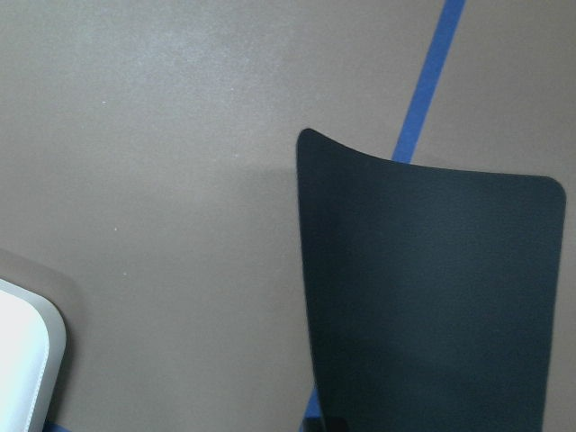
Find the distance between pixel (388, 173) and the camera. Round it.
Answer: 0.22 m
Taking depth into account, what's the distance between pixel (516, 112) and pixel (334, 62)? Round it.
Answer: 0.10 m
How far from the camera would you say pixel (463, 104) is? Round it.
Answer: 0.21 m
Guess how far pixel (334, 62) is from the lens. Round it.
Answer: 0.23 m
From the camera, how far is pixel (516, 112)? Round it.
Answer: 0.21 m
